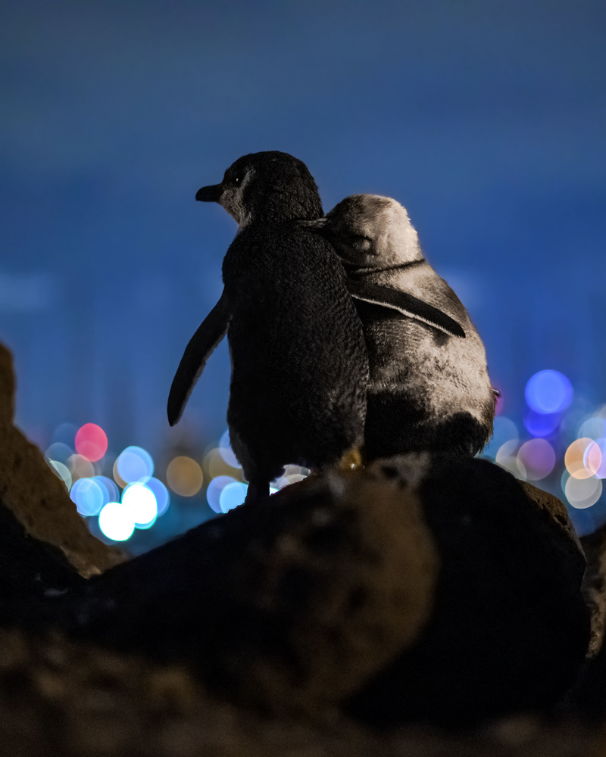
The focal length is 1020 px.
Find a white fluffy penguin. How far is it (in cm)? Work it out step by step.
Position in the image: (411, 338)
Edges: (359, 194), (450, 449)
Apparent span = sqrt((450 - 359)^2 + (449 - 194)^2) = 271 px
Physical span ≈ 25.0 cm
Depth = focal length * physical span / apparent span = 1020 * 25.0 / 271 = 94.1 cm
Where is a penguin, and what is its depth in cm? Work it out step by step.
Position in the image: (279, 326)
Edges: (264, 154), (267, 493)
Apparent span = sqrt((267 - 264)^2 + (493 - 154)^2) = 339 px
Physical span ≈ 31.1 cm
Depth = focal length * physical span / apparent span = 1020 * 31.1 / 339 = 93.6 cm
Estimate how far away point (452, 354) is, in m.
0.943
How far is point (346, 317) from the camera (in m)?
0.928
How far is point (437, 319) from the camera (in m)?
0.929
